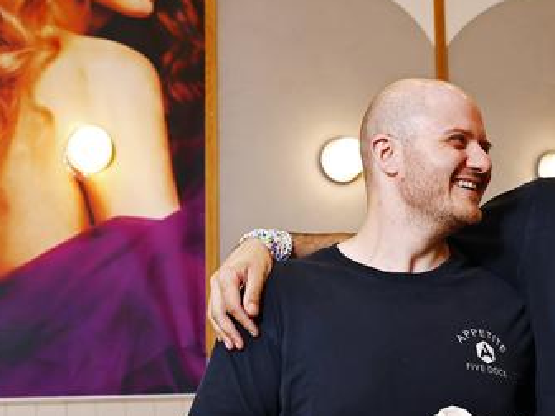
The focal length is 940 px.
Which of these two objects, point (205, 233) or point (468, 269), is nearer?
point (468, 269)

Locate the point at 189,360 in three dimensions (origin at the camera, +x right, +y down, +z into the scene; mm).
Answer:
(-386, 668, 4086)

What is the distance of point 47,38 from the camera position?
405cm

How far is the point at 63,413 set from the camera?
12.7 feet

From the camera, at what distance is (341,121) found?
4.45 m

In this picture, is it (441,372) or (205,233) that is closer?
(441,372)

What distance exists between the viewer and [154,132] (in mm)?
4145

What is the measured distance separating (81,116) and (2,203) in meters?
0.50

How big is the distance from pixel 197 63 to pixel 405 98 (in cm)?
257

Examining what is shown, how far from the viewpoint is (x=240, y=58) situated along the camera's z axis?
14.2ft

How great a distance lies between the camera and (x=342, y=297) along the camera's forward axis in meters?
1.62

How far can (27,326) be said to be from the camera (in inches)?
152

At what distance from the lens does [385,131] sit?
70.6 inches

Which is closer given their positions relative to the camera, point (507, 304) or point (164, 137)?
point (507, 304)

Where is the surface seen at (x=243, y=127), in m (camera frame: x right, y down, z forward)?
(-0.15, -0.36, 4.28)

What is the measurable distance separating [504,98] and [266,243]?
3189mm

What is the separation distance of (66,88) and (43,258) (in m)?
0.74

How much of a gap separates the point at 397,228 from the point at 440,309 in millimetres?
183

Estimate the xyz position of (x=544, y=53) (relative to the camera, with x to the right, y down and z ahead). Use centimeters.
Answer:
(137, -80, 484)

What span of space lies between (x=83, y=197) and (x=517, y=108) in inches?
87.4

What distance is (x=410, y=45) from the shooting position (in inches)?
181
